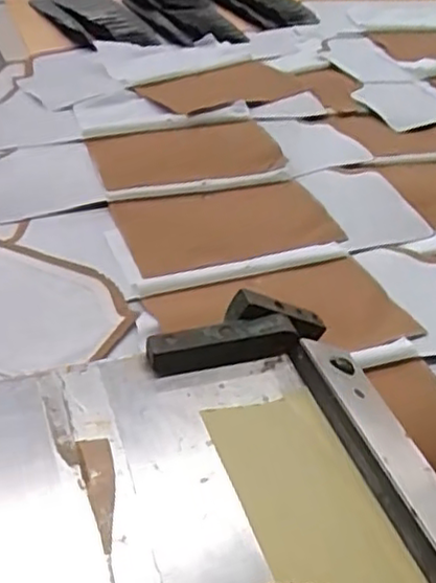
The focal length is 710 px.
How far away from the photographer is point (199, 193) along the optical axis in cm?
74.8

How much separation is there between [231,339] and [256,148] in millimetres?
466

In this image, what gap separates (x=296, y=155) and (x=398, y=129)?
0.597ft

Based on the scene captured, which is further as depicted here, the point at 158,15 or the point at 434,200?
the point at 158,15

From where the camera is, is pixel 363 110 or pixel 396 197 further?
pixel 363 110

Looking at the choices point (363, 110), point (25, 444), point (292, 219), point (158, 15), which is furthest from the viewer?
point (158, 15)

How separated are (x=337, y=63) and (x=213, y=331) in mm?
815

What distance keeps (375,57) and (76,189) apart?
23.37 inches

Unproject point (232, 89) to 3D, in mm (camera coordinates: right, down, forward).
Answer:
(20, -281, 1000)

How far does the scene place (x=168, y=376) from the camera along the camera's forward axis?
366 mm

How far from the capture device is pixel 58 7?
132.4cm

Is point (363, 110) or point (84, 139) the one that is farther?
point (363, 110)

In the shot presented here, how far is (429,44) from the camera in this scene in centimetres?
117.3

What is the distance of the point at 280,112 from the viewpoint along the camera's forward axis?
3.030ft

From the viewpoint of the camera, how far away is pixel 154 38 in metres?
1.109

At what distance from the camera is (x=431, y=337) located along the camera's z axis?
0.567 m

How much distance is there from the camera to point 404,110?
98.4 centimetres

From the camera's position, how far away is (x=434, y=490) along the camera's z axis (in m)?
0.324

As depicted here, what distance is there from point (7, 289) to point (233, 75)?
54.9cm

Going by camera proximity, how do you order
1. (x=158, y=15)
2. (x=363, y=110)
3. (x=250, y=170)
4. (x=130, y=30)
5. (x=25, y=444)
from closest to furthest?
(x=25, y=444) < (x=250, y=170) < (x=363, y=110) < (x=130, y=30) < (x=158, y=15)

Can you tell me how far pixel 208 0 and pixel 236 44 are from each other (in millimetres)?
201

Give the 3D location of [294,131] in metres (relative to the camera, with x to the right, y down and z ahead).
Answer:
(0.094, -0.197, 0.884)

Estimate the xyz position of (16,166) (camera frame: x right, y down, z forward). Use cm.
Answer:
(-22.2, -13.7, 78.9)
